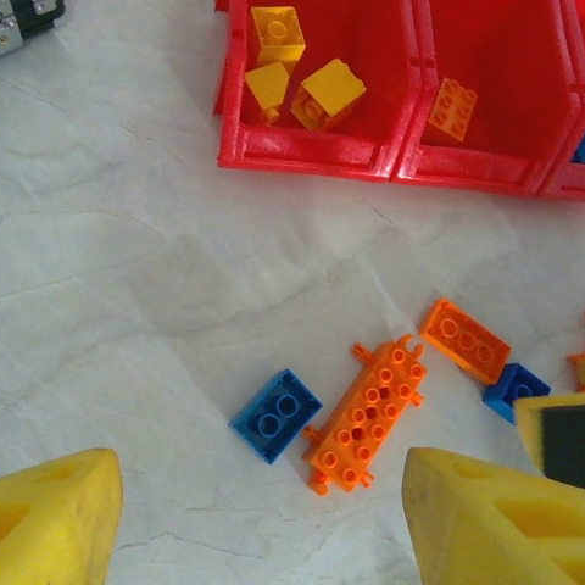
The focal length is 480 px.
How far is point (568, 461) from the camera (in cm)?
22.9
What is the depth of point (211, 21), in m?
0.363
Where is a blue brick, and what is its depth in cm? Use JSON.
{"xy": [277, 417], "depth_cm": 28.3}
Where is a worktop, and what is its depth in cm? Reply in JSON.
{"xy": [94, 305], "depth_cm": 29.5}
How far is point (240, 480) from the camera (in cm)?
29.1
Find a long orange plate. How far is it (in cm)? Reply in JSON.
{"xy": [366, 414], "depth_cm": 30.3}
